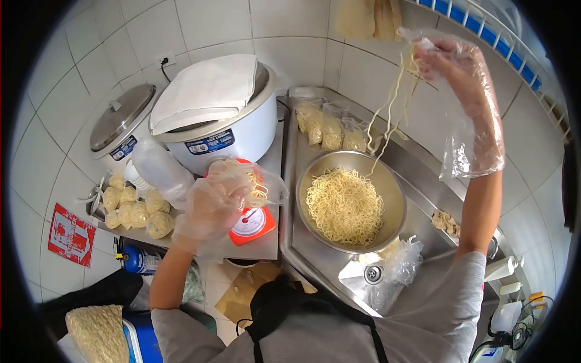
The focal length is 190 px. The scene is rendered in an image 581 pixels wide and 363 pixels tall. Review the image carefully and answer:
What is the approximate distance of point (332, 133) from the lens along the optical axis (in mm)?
717

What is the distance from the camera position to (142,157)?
29.4cm

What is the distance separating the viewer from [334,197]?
0.593 metres

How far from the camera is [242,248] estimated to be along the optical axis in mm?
647

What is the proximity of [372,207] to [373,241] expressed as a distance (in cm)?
12.0

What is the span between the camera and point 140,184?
51.3 cm

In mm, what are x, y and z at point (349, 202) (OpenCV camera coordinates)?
(188, 55, 605)

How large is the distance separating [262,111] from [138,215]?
1.909 ft

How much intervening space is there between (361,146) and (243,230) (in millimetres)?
520

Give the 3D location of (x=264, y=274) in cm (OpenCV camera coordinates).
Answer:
(-21.8, 65.8, 126.5)

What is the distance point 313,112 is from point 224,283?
131.9 centimetres

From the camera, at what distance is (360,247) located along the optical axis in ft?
1.717

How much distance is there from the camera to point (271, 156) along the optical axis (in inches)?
29.66

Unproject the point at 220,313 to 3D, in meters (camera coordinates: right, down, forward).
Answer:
(-0.552, 0.955, 1.070)

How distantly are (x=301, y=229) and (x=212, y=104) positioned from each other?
47.5 cm

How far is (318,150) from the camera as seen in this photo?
2.578ft

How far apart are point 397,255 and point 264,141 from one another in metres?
0.773

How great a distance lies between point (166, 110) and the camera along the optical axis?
38.8 centimetres
